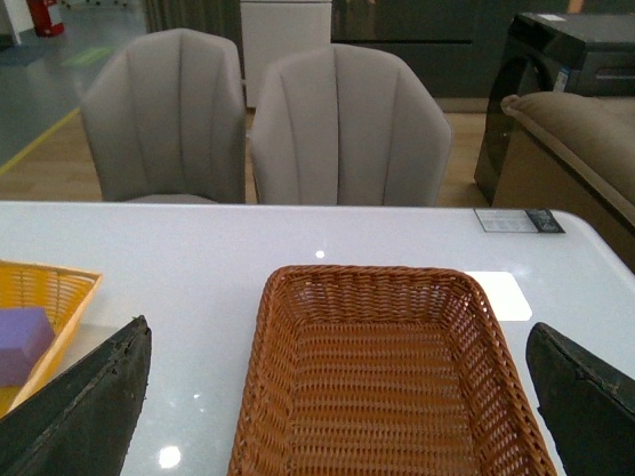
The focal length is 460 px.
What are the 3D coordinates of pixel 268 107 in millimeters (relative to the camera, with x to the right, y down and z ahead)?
(-106, -285, 987)

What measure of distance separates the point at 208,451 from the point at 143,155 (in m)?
1.050

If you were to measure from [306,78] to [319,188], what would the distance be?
267mm

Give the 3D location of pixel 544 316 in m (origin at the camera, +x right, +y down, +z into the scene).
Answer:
(0.292, 0.102, 0.595)

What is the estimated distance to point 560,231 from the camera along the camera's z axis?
2.551ft

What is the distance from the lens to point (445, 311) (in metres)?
0.556

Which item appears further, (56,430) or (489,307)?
(489,307)

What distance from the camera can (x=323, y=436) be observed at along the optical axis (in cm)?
43.4

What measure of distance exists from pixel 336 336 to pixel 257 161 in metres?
0.573

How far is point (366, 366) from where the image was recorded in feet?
1.651

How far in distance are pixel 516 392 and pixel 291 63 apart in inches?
32.91

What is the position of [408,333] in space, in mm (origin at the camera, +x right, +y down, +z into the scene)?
(108, 115, 549)

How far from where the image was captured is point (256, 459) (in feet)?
1.233

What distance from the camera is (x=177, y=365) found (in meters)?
0.501

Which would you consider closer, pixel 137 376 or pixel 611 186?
pixel 137 376

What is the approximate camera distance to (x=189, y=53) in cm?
112.7

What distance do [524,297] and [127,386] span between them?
631mm

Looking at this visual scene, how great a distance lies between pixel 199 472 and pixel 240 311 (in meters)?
0.209

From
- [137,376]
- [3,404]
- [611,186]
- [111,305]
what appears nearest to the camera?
[137,376]

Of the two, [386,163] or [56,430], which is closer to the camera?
[56,430]

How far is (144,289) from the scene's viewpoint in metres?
0.604

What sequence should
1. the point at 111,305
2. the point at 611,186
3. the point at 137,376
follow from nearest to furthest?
the point at 137,376
the point at 111,305
the point at 611,186

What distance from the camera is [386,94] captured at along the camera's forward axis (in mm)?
1039
